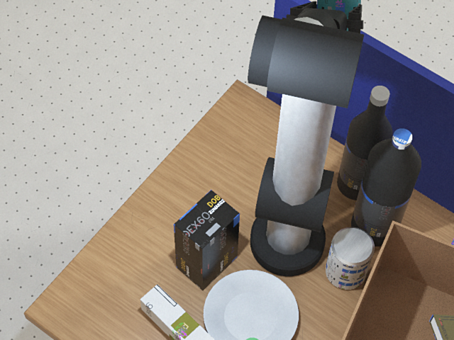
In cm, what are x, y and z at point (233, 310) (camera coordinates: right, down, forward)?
(1.1, 24.8, 177.7)

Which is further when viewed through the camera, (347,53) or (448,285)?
(448,285)

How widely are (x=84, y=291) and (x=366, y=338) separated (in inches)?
19.84

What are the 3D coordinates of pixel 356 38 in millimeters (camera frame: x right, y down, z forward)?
(172, -174, 1338)

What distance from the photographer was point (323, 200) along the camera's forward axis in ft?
5.352

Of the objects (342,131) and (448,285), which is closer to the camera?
(448,285)

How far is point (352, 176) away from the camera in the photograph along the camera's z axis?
182.7 centimetres

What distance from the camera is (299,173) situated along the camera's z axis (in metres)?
1.551

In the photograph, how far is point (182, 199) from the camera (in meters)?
1.891

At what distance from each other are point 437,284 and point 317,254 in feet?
0.715

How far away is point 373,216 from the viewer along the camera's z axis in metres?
1.756

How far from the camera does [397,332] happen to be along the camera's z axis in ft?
5.783

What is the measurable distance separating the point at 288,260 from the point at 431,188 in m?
0.486

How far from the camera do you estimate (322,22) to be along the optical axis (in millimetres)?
1540

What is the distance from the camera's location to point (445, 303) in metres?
1.791

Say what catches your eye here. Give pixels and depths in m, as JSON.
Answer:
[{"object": "can", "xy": [349, 258], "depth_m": 1.715}, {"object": "bottle", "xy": [386, 185], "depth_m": 1.657}]

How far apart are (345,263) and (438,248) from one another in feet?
0.518
